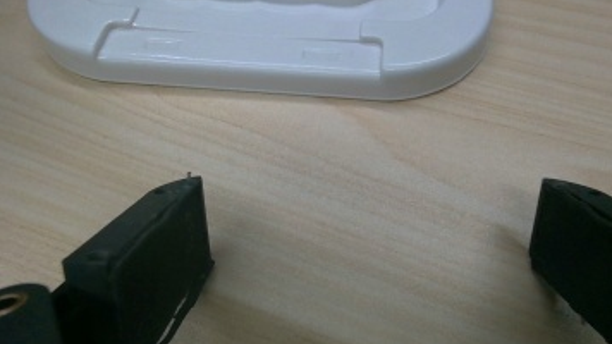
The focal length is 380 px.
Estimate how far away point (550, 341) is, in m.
0.090
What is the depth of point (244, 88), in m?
0.124
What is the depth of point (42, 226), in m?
0.105
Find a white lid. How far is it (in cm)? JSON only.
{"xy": [344, 30], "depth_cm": 13.2}
